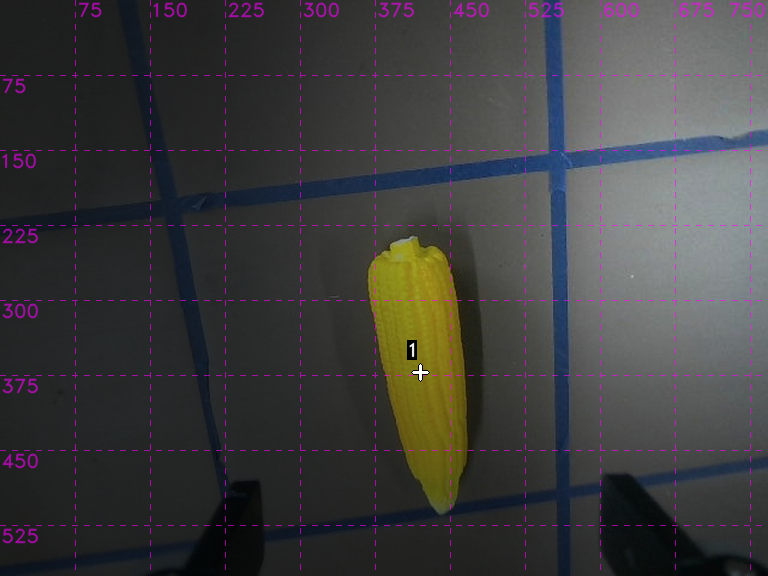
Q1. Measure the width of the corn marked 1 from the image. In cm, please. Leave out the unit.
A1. 4.8

